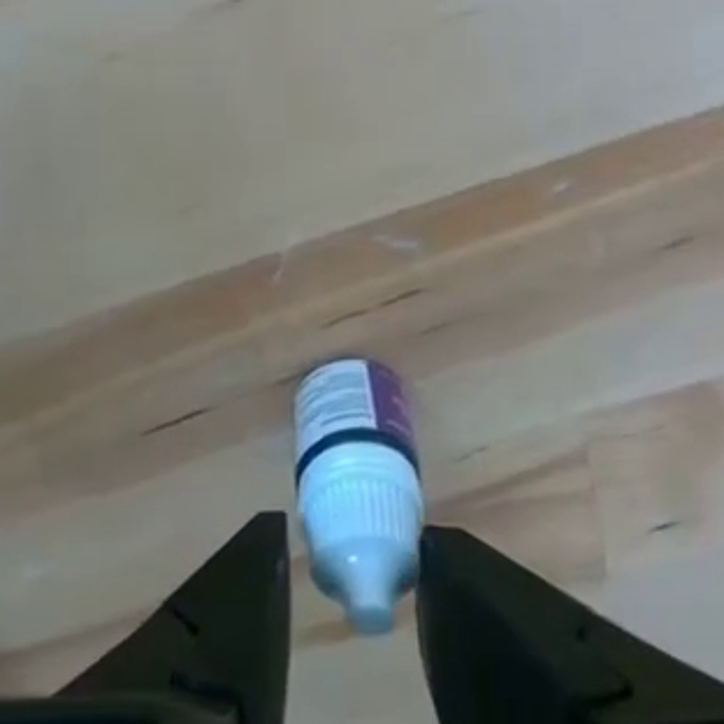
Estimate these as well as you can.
For my lab report, what is the width of the small white-capped bottle? Use centimetres. Format: JSON
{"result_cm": 1.7}

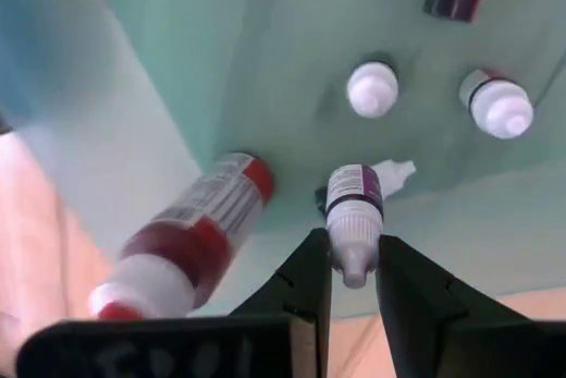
For my lab report, what is the width of the white cap @ x=371, y=84? Use centimetres. Format: JSON
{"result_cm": 1.7}

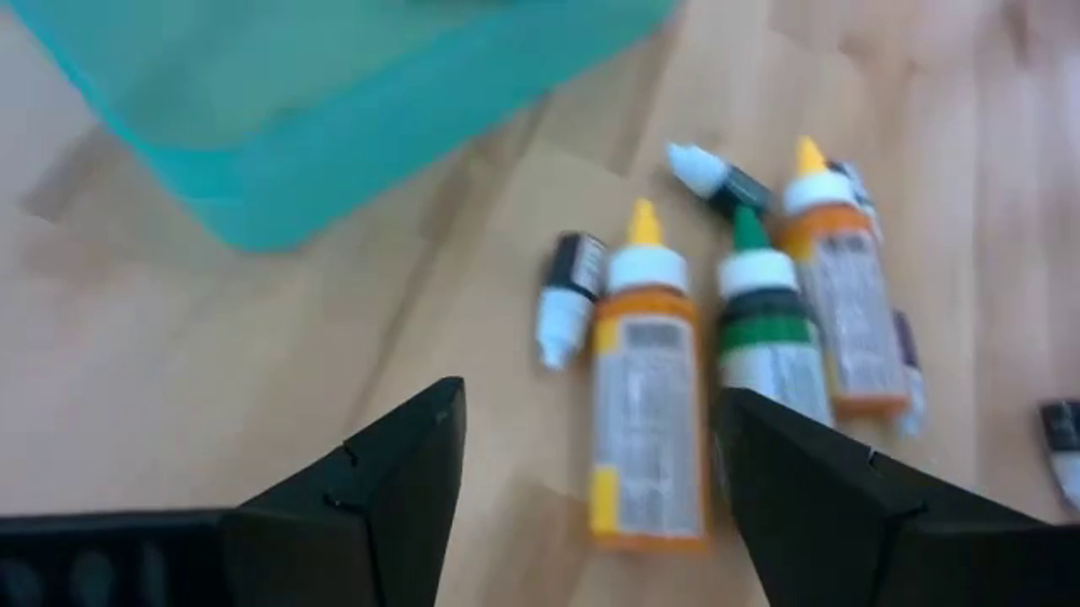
For my lab report, what is the width of the orange-labelled bottle @ x=650, y=464? Use centimetres. Format: JSON
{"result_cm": 3.3}

